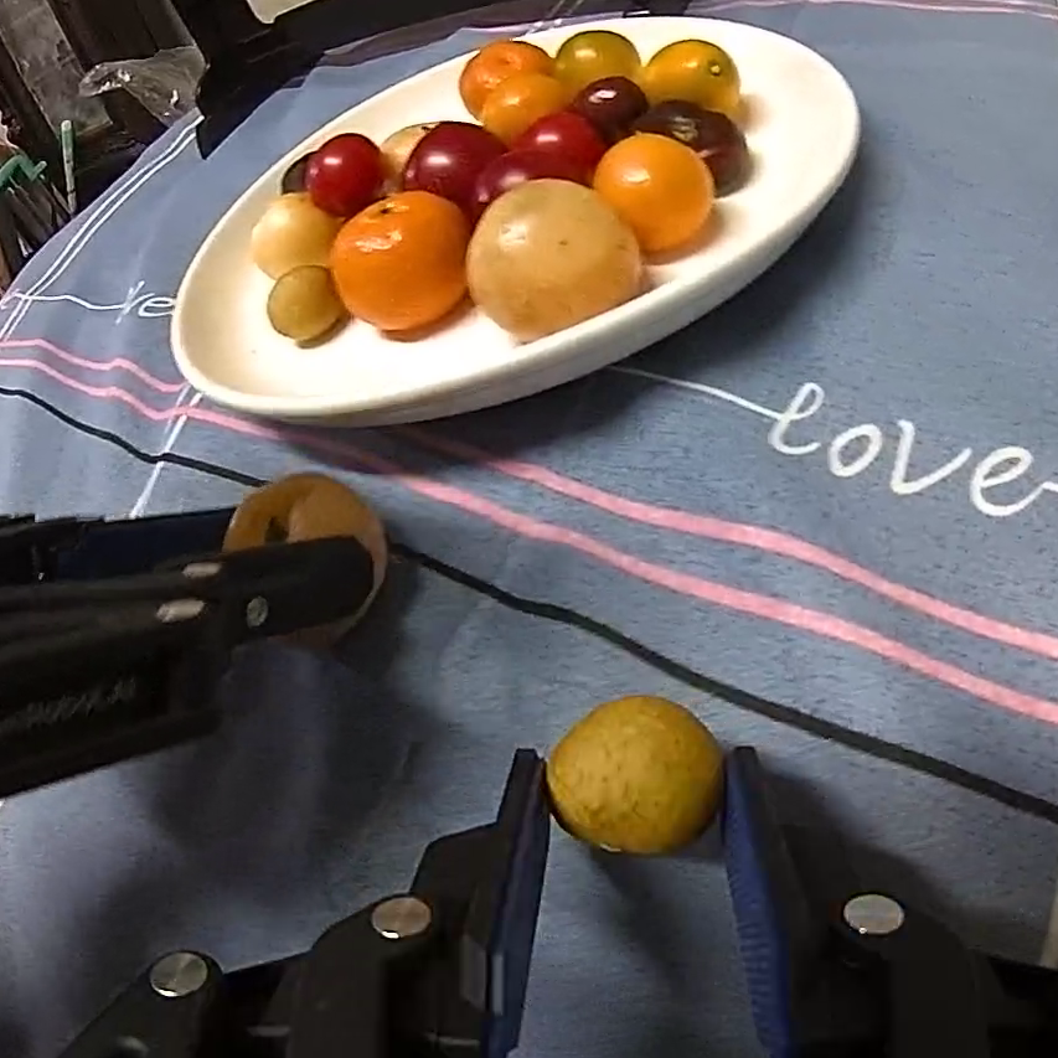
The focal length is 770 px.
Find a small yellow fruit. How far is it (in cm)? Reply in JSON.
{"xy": [633, 779], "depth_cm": 10.7}
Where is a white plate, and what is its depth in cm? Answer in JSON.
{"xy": [790, 130], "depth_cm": 22.7}
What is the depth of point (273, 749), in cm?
17.4
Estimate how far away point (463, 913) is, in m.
0.079
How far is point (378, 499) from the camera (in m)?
0.206
